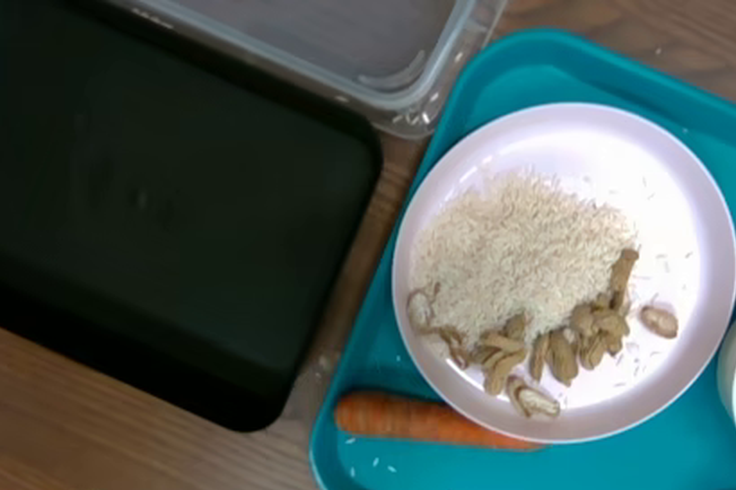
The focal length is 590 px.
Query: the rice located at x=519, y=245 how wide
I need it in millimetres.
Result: I'd say 112 millimetres.
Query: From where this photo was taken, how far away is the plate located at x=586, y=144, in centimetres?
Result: 31.4 centimetres or so.
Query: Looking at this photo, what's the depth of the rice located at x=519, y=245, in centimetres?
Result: Roughly 32.8 centimetres from the viewpoint.
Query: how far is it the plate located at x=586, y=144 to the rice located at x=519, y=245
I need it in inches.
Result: 2.5 inches or so.
